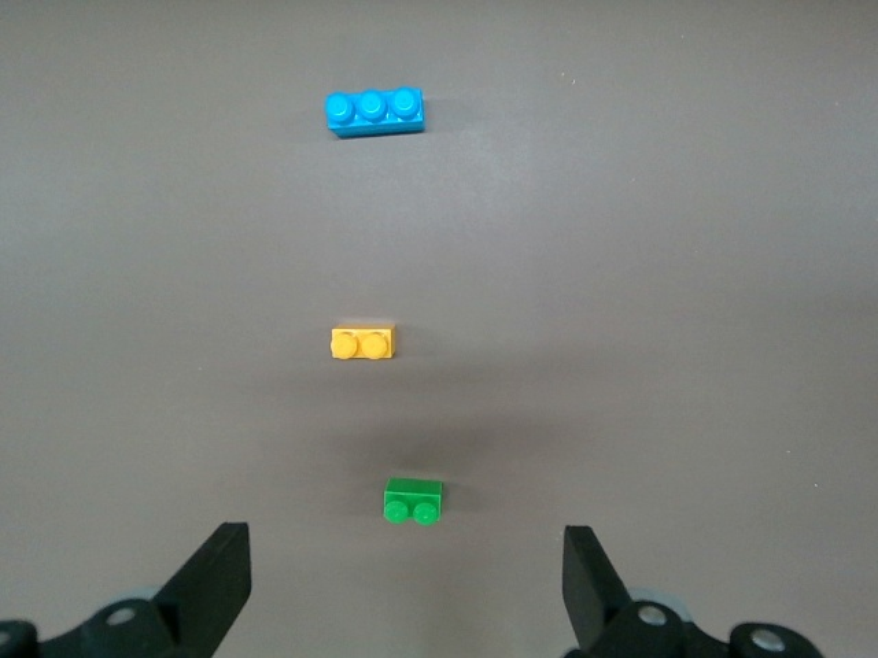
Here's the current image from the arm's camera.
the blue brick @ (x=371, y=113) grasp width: 4.3 cm
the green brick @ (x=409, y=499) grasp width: 6.2 cm
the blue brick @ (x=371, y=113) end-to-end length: 9.4 cm
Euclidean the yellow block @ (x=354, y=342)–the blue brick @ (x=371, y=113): 22.8 cm
